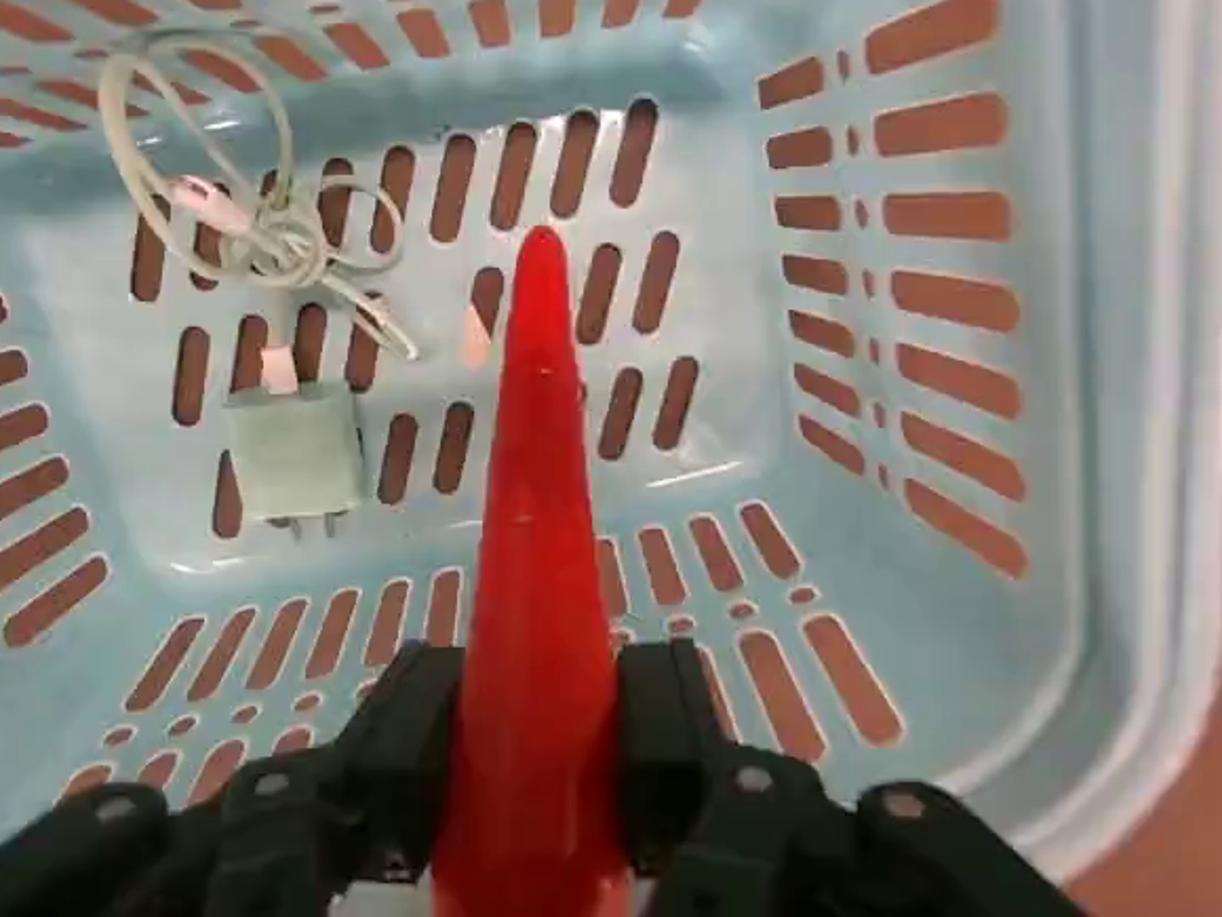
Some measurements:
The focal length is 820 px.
The charger has a width of 1.7 inches.
Going straight from the toy carrot @ (536, 559) to the blue basket @ (1098, 433) covers 4.2 inches.
Of the blue basket and the charger, the one nearer the lens is the blue basket.
